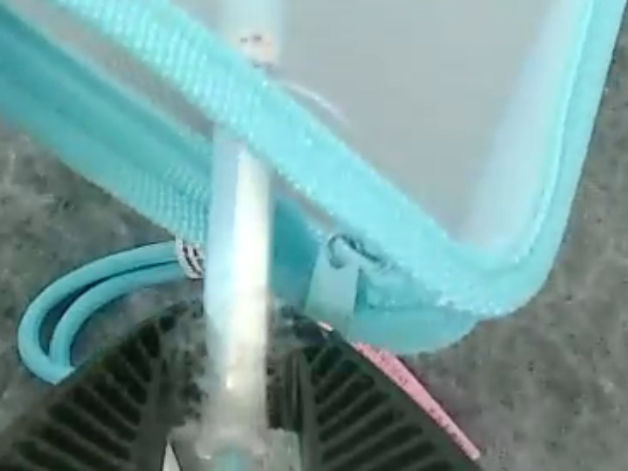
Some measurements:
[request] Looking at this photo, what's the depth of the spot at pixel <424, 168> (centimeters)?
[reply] ~22.8 cm
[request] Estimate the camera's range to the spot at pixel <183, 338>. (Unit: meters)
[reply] ~0.123 m
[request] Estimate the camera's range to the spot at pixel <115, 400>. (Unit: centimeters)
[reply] ~10.6 cm
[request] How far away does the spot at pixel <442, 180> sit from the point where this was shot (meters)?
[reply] ~0.229 m
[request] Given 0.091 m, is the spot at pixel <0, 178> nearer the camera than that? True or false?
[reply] false
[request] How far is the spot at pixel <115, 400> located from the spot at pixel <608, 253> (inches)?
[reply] ~6.7 in
